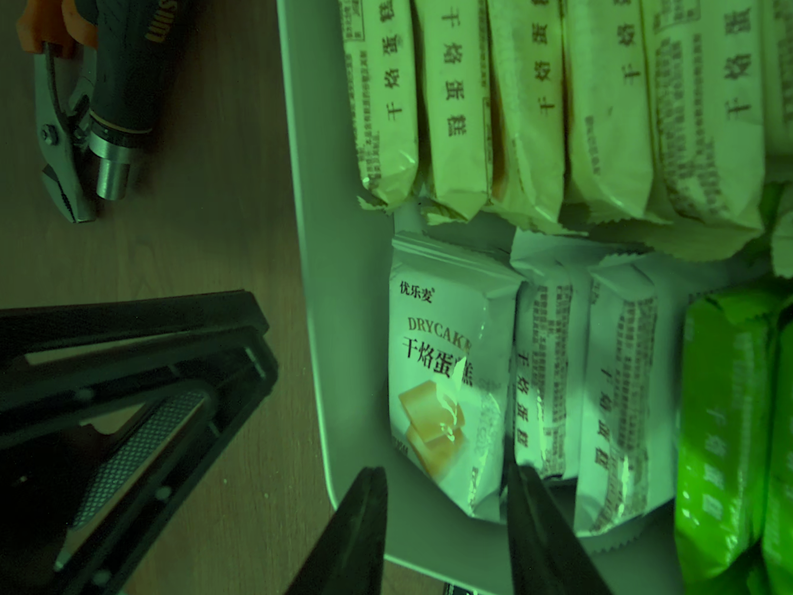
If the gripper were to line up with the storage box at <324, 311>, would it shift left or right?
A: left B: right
A
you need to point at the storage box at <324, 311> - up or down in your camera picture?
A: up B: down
A
